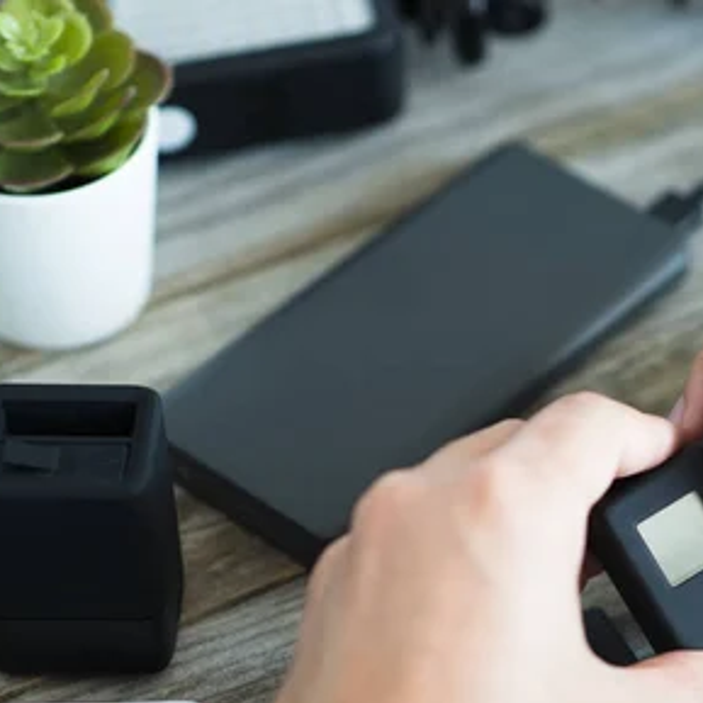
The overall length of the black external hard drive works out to 12.5 cm.
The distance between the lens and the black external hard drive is 63.5 cm.
